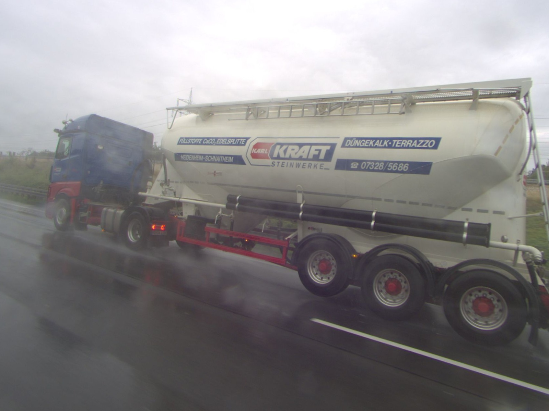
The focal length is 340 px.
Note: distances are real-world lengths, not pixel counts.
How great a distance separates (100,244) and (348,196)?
7247 millimetres

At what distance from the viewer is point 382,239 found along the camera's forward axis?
602 cm

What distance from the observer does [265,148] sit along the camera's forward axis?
23.1 feet

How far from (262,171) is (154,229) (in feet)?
11.6

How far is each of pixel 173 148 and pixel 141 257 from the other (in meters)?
2.88

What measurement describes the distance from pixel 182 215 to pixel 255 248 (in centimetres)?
278

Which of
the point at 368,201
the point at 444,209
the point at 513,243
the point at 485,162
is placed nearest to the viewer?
the point at 513,243

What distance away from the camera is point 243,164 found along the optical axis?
7326 millimetres

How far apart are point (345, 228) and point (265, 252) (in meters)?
2.39

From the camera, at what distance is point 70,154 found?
37.1 feet

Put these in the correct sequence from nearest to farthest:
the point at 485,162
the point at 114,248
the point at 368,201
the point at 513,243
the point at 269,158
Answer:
the point at 513,243 → the point at 485,162 → the point at 368,201 → the point at 269,158 → the point at 114,248

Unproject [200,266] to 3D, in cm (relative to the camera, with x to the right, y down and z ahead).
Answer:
(-170, 135, 780)

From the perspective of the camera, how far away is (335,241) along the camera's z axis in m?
6.42

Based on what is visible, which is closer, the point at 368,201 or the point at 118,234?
the point at 368,201

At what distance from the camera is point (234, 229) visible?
740 cm

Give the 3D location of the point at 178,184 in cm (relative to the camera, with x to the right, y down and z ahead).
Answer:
(-262, -56, 940)

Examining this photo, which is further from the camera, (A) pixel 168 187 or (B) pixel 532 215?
(A) pixel 168 187

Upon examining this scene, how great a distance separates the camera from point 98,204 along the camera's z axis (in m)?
10.4

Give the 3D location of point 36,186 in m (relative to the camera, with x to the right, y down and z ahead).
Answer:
(-22.18, -1.73, 32.30)

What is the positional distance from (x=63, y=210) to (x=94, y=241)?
2.41 m

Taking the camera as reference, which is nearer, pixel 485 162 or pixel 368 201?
pixel 485 162

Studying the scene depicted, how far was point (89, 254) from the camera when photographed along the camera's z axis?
10.3 meters

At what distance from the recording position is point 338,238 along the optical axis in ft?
21.1
